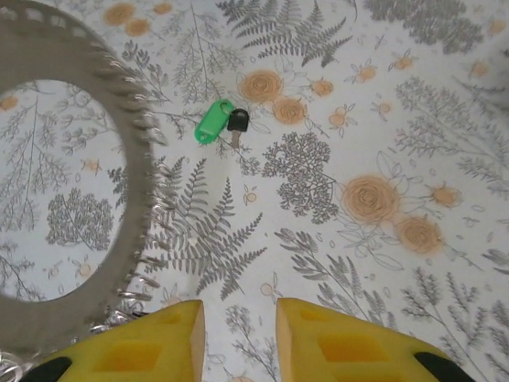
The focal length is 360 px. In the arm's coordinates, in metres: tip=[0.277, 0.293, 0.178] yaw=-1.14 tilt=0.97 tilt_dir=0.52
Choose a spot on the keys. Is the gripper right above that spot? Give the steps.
Keys: at (217, 125)
Where the gripper would land: (273, 357)
Gap right in the image ~ -0.038 m
Gap up in the image ~ 0.189 m
Image right, in the arm's axes = (cos(yaw), sin(yaw)) = (cos(-1.14), sin(-1.14)) = (0.418, -0.909)
Image up, in the arm's axes = (-sin(yaw), cos(yaw)) = (0.909, 0.418)
Move = gap right * image right + gap up * image up = -0.038 * (0.418, -0.909) + 0.189 * (0.909, 0.418) = (0.156, 0.114) m
New position = tip + move = (0.277, 0.293) + (0.156, 0.114) = (0.433, 0.407) m
Length of the move = sqrt(0.156**2 + 0.114**2) = 0.193 m
Lined up (within 0.02 m)? 0.193 >= 0.02, so no
